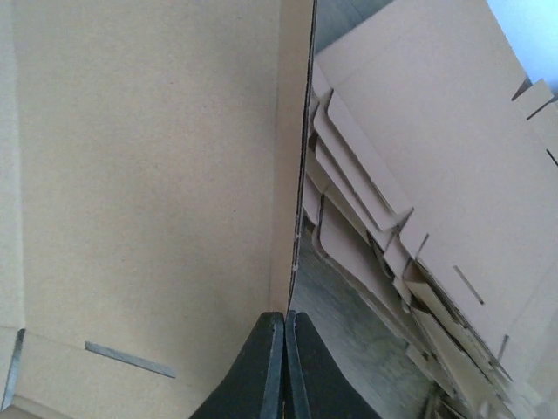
Q1. Depth of the point at (397, 294) from the viewer? (in cm) Format: JSON
A1. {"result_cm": 30.2}

Q2. How far would I have to move to get from the point at (397, 294) to the point at (67, 133) in a straight line? (in cm) Format: JSON
A2. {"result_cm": 27.7}

Q3. The point at (501, 260) — depth? (in cm) Format: JSON
A3. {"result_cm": 34.4}

Q4. how far past the point at (67, 133) is the point at (511, 363), depth-wise
(in cm) Format: JSON
A4. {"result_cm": 14.2}

Q5. depth from camera for the point at (105, 81)
(in cm) Format: JSON
A5. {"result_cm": 17.5}

Q6. From the camera, how far is the point at (362, 236)? (in cm) Format: JSON
A6. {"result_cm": 30.3}

Q7. Checking: how far is the point at (445, 78) from my camera right now? (in cm) Format: JSON
A7. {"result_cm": 34.1}

Q8. If I drew a straight line from the point at (105, 81) to the point at (511, 363), how long would it be? (in cm) Format: JSON
A8. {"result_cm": 41.0}

